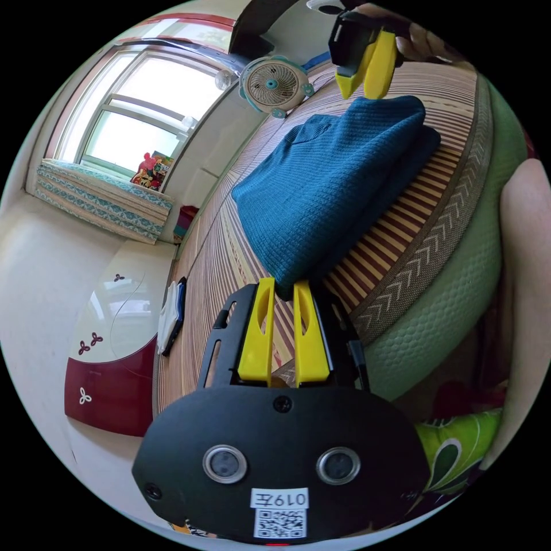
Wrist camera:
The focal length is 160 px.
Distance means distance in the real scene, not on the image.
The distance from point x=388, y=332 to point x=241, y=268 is 36 centimetres.
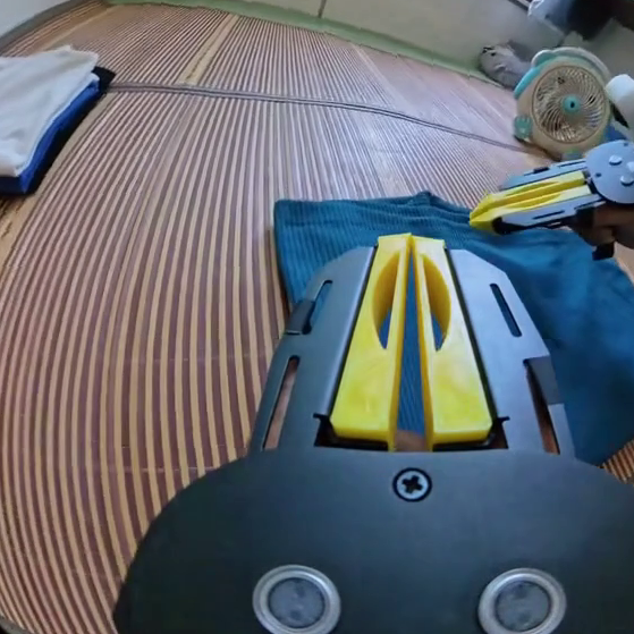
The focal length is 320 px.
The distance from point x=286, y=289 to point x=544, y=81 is 120 centimetres.
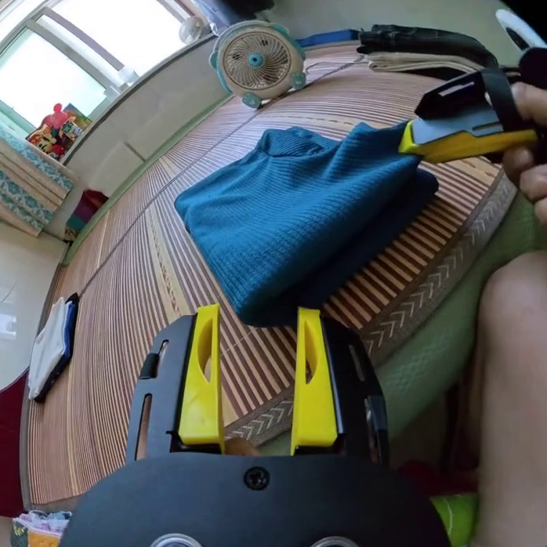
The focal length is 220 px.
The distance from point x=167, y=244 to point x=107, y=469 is 61 centimetres.
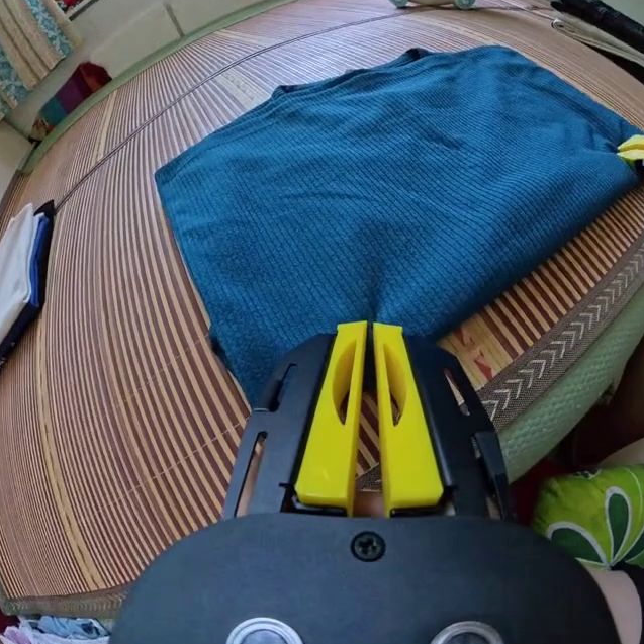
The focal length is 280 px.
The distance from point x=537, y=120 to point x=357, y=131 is 29 centimetres.
